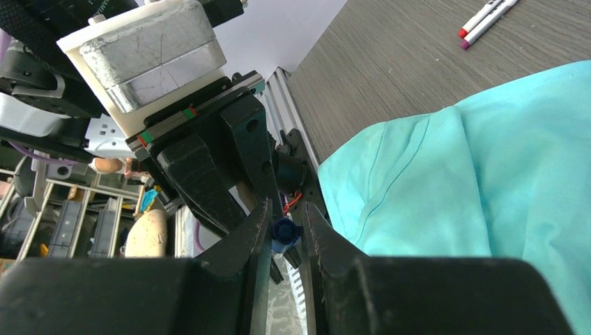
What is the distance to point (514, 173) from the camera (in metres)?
0.26

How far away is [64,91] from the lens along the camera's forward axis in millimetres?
205

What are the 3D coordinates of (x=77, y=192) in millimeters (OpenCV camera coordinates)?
(-2561, 257, 3557)

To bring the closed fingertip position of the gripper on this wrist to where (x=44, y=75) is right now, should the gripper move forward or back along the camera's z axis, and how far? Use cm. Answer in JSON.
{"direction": "forward", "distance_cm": 4.8}

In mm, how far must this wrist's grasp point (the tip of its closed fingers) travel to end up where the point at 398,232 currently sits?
186

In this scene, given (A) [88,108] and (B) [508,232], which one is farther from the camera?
(B) [508,232]

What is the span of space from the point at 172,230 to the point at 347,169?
805mm

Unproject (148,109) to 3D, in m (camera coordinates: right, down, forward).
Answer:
(-0.071, -0.031, 0.148)

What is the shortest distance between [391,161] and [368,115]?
11.6cm

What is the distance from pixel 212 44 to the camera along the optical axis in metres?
0.11

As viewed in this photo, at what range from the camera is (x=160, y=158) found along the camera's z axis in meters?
0.15

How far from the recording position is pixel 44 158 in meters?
0.41

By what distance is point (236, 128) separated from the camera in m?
0.16

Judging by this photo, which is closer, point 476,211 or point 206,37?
point 206,37

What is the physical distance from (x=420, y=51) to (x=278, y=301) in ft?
1.36

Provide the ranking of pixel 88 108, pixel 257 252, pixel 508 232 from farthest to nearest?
pixel 508 232, pixel 88 108, pixel 257 252

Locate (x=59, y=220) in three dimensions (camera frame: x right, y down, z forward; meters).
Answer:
(-2.658, 0.558, 3.411)

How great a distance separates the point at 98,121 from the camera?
43.1 centimetres

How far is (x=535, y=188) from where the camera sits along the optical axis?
236mm

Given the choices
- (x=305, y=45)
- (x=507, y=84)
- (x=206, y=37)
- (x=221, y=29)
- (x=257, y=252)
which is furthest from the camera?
(x=305, y=45)

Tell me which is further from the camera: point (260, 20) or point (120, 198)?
point (120, 198)

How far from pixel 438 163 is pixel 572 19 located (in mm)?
169

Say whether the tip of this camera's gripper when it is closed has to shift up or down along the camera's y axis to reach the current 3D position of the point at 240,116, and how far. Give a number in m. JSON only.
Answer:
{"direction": "up", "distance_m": 0.047}

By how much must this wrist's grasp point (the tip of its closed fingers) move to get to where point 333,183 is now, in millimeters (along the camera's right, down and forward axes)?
(62, -1, 277)

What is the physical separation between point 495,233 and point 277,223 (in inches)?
8.82

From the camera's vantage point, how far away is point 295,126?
1.863 ft
